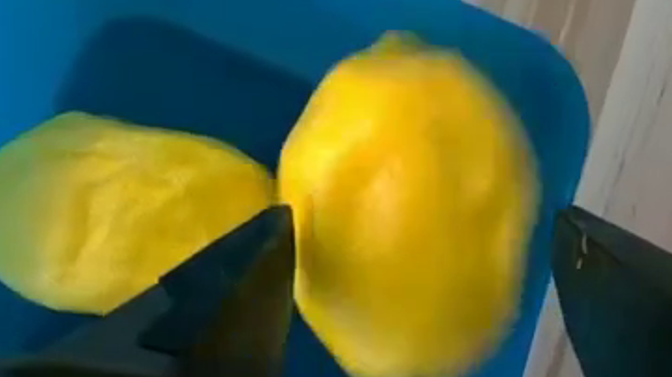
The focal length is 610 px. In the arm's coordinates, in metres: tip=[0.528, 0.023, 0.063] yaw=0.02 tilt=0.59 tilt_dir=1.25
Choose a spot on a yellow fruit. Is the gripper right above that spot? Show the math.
Yellow fruit: pixel (409, 230)
Where the gripper would land: (431, 237)
Error right in the picture ≈ -0.005 m
Error up in the picture ≈ 0.001 m
Picture right, in the arm's axes = (cos(yaw), sin(yaw)) = (cos(0.02), sin(0.02)) = (1.000, 0.020)
Picture up, in the arm's axes = (-sin(yaw), cos(yaw)) = (-0.020, 1.000)
Move = error right × picture right + error up × picture up = -0.005 × (1.000, 0.020) + 0.001 × (-0.020, 1.000) = (-0.005, 0.001) m
Goal = tip + move = (0.528, 0.023) + (-0.005, 0.001) = (0.523, 0.024) m
Distance to move = √((-0.005)² + 0.001²) = 0.005 m
Lined up (within 0.02 m)? 0.005 < 0.02, so yes
